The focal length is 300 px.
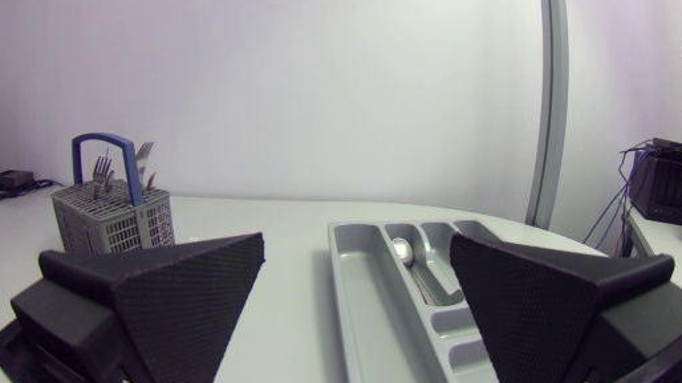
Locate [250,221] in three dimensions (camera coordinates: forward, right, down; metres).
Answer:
(0.640, -0.199, 0.069)

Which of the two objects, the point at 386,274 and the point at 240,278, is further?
the point at 386,274

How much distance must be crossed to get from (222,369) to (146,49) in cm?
84.1

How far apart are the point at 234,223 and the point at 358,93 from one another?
44.8 centimetres

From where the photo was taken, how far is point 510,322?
6.3 cm

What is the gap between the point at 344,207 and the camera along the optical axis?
2.489 feet

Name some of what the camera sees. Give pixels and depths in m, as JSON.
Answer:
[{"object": "basket", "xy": [114, 218], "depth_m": 0.312}, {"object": "organizer", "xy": [380, 326], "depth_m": 0.339}]

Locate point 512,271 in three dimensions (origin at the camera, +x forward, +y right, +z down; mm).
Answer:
(64, 42, 21)

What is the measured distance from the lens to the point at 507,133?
0.811 meters

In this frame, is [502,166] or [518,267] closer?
[518,267]

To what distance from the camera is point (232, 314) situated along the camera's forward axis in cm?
8.0

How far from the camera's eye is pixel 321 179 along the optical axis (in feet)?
2.667

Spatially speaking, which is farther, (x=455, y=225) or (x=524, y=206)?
(x=524, y=206)

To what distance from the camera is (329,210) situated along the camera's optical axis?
0.739 m

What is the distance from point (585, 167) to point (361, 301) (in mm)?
1010

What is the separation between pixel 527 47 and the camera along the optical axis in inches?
29.03

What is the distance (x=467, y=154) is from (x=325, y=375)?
2.425 ft

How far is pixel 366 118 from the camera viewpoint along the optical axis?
0.776 meters
